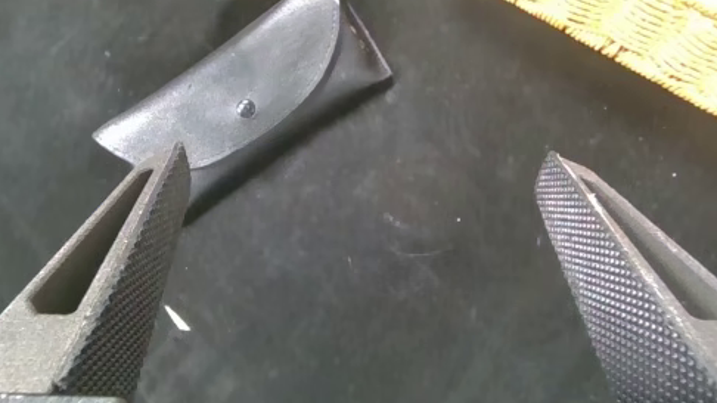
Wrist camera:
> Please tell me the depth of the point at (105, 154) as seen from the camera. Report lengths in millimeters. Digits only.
306
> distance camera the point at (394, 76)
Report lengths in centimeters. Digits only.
28.3
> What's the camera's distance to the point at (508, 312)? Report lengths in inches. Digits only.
9.6
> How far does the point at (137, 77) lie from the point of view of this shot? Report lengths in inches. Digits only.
12.4
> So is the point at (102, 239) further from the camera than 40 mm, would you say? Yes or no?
Yes
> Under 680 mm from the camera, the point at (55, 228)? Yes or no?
Yes
